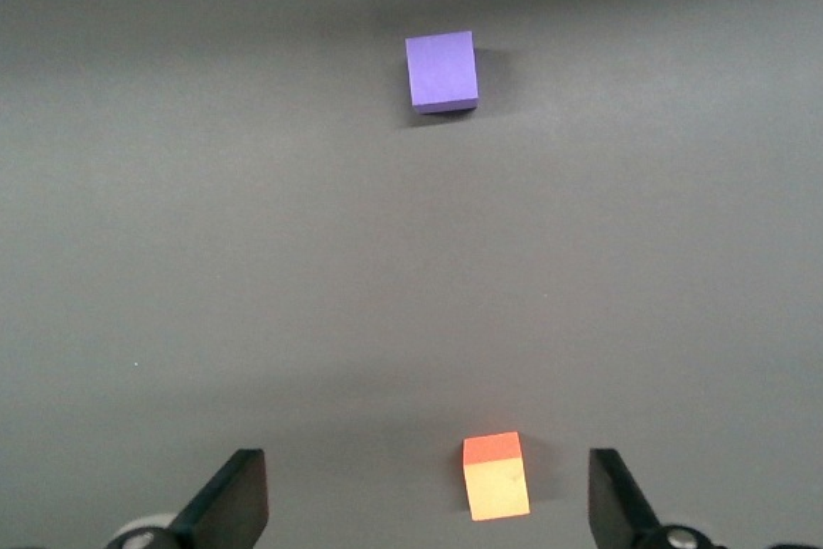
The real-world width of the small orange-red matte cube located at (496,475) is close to 6.2 cm.
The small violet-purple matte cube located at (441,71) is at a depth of 50.3 cm.
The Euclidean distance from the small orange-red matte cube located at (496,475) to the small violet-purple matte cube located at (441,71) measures 39.5 cm.
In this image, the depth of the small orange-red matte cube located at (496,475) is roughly 55.2 cm.
